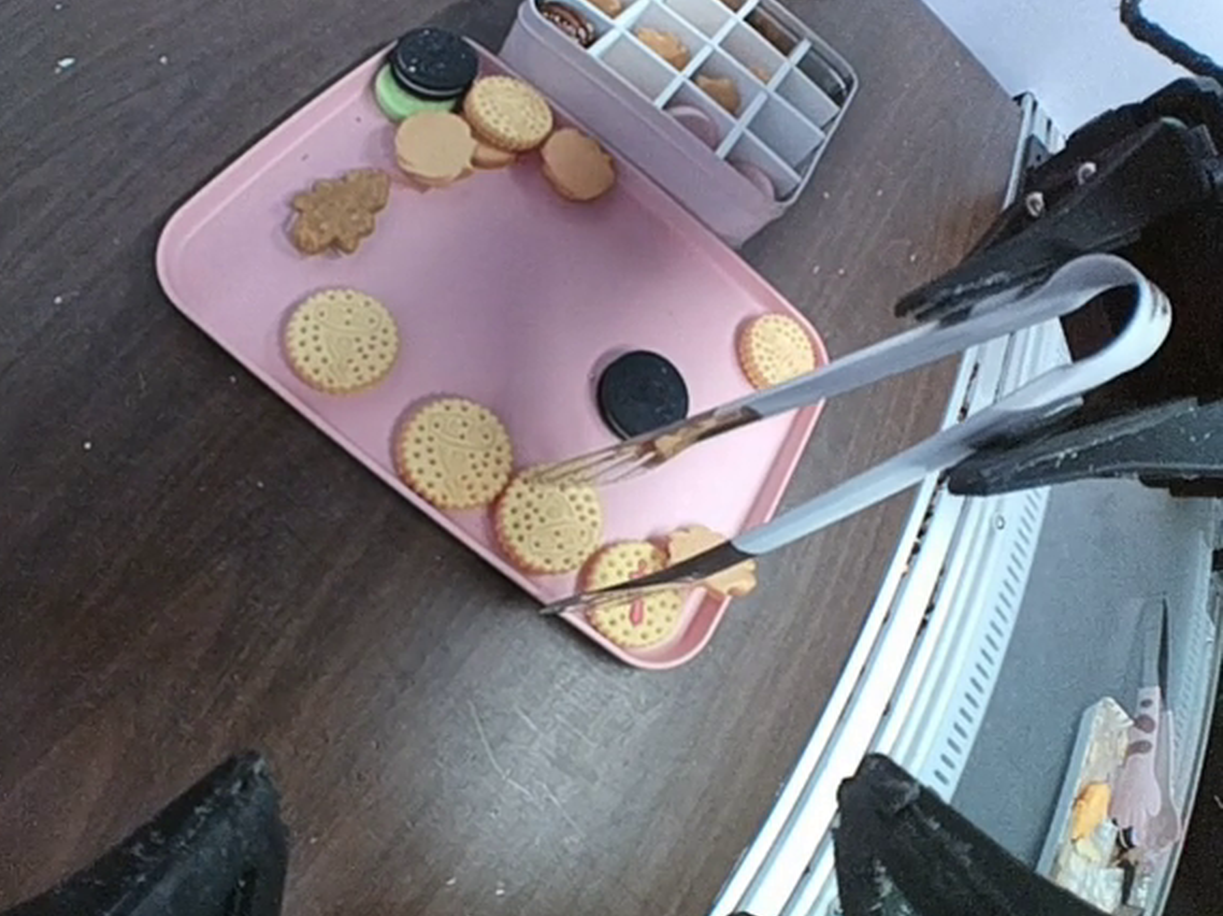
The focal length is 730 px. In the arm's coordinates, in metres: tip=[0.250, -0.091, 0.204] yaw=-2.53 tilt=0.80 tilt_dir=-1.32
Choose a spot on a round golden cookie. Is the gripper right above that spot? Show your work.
Round golden cookie: at (342, 340)
Going straight down, the gripper lands at: (391, 706)
Error right in the picture: about -0.031 m
Error up in the picture: about 0.147 m
Picture right, in the arm's axes = (cos(yaw), sin(yaw)) = (cos(-2.53), sin(-2.53)) = (-0.819, -0.574)
Picture up, in the arm's axes = (-sin(yaw), cos(yaw)) = (0.574, -0.819)
Move = error right * picture right + error up * picture up = -0.031 * (-0.819, -0.574) + 0.147 * (0.574, -0.819) = (0.110, -0.103) m
Target = tip + move = (0.250, -0.091) + (0.110, -0.103) = (0.360, -0.194) m
Distance to move = sqrt(0.110^2 + (-0.103)^2) = 0.151 m
Lined up (within 0.02 m)? 0.151 >= 0.02, so no
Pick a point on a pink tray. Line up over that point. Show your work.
Pink tray: at (514, 287)
Going straight down, the gripper lands at: (391, 706)
Error right in the picture: about 0.047 m
Error up in the picture: about 0.192 m
Picture right, in the arm's axes = (cos(yaw), sin(yaw)) = (cos(-2.53), sin(-2.53)) = (-0.819, -0.574)
Picture up, in the arm's axes = (-sin(yaw), cos(yaw)) = (0.574, -0.819)
Move = error right * picture right + error up * picture up = 0.047 * (-0.819, -0.574) + 0.192 * (0.574, -0.819) = (0.072, -0.184) m
Target = tip + move = (0.250, -0.091) + (0.072, -0.184) = (0.322, -0.275) m
Distance to move = sqrt(0.072^2 + (-0.184)^2) = 0.198 m
Lined up before the move (within 0.02 m)? 0.198 >= 0.02, so no
